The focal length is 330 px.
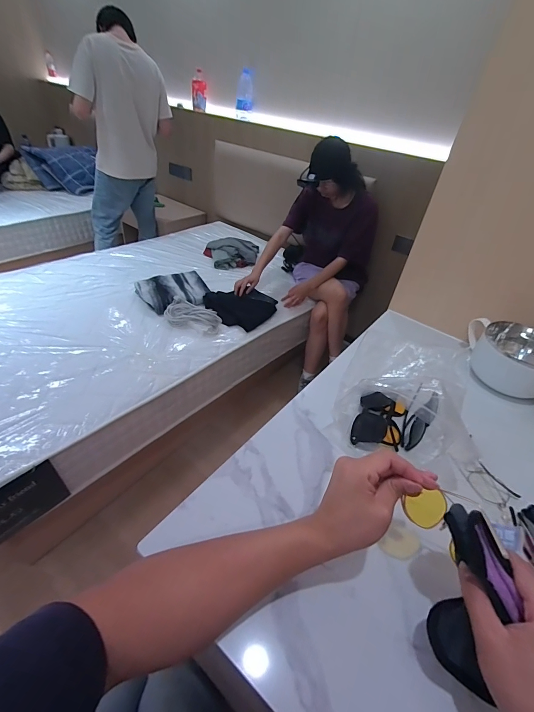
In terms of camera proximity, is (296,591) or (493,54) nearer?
(296,591)

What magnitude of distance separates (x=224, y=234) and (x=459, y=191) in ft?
6.491

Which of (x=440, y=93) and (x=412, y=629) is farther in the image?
(x=440, y=93)

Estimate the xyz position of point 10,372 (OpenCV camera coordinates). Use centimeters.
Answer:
(-88.8, 5.7, 113.0)

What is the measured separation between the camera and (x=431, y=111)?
1896 millimetres

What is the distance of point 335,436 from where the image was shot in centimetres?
54.3

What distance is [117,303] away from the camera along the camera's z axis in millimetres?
1542

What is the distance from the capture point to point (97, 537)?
131.1 cm

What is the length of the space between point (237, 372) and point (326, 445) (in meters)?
1.051

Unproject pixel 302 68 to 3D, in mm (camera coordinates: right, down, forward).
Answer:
(202, -1657, 1880)

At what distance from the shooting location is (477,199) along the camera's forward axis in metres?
0.699

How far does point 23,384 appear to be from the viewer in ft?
3.585

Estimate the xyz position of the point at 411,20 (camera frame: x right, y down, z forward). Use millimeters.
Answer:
(733, -1701, 1658)

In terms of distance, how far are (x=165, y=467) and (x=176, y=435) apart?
168mm

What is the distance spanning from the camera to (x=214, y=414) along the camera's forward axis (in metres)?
1.626

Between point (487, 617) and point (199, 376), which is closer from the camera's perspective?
point (487, 617)

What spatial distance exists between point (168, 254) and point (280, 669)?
2043 mm

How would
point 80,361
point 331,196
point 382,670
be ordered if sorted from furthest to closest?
point 331,196
point 80,361
point 382,670

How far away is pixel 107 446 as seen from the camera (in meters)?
1.096

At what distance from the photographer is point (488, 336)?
2.275 feet

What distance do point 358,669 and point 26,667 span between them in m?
0.294

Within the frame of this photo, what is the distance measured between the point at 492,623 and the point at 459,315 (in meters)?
0.681

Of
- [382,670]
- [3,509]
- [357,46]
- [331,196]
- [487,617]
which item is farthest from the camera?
[357,46]
